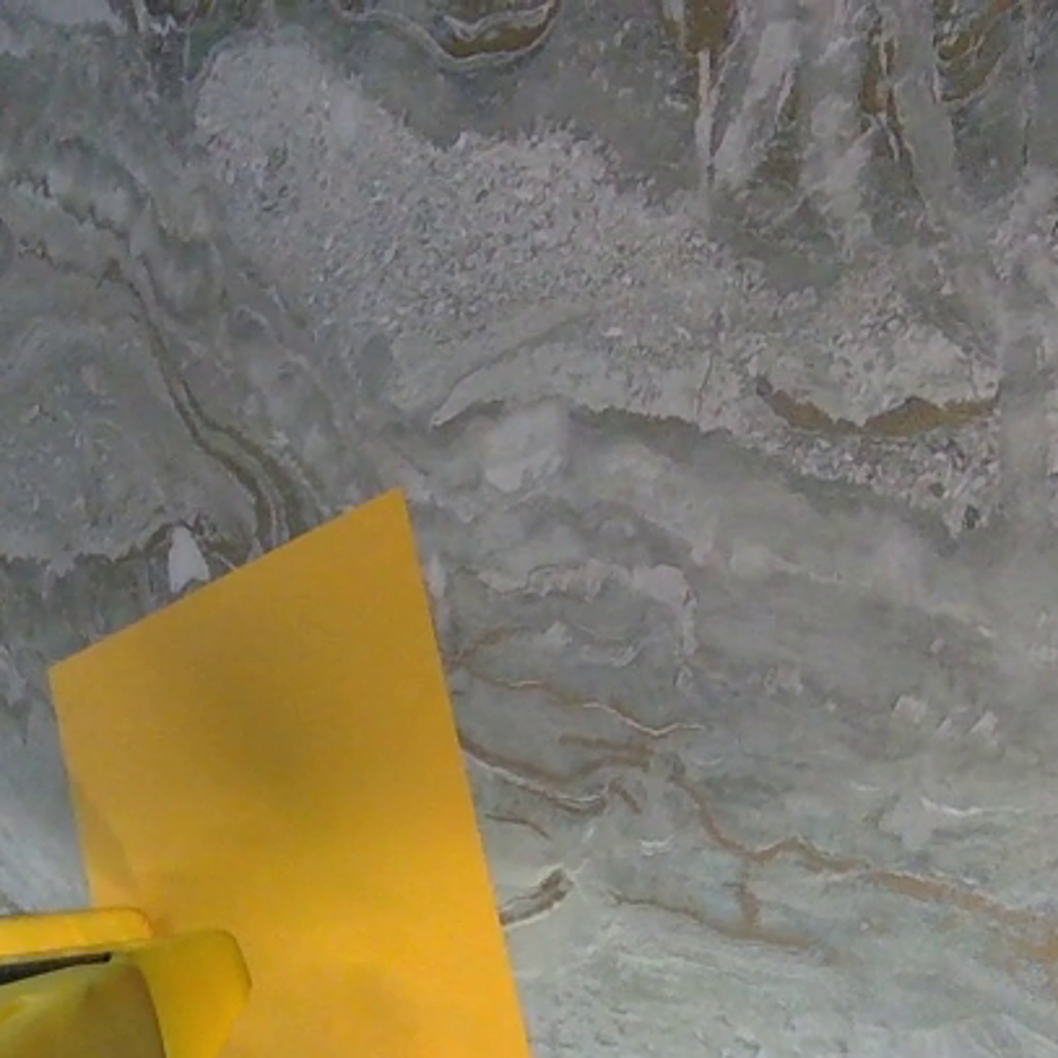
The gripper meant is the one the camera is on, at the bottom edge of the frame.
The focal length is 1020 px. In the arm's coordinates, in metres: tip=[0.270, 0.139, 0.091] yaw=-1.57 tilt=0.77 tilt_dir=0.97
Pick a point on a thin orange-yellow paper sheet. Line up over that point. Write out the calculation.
Thin orange-yellow paper sheet: pixel (263, 760)
Where the gripper would land: (971, 837)
Gap right in the image ≈ -0.188 m
Gap up in the image ≈ -0.005 m, after correcting for the viewing angle (in raw pixels, the point is above the landing spot)
Image right, in the arm's axes = (cos(yaw), sin(yaw)) = (cos(-1.57), sin(-1.57)) = (0.001, -1.000)
Image up, in the arm's axes = (-sin(yaw), cos(yaw)) = (1.000, 0.001)
Move = gap right × image right + gap up × image up = -0.188 × (0.001, -1.000) + (-0.005) × (1.000, 0.001) = (-0.005, 0.188) m
New position = tip + move = (0.270, 0.139) + (-0.005, 0.188) = (0.265, 0.327) m
Distance to move = √((-0.005)² + 0.188²) = 0.188 m
Already lined up (within 0.02 m)? 0.188 ≥ 0.02, so no
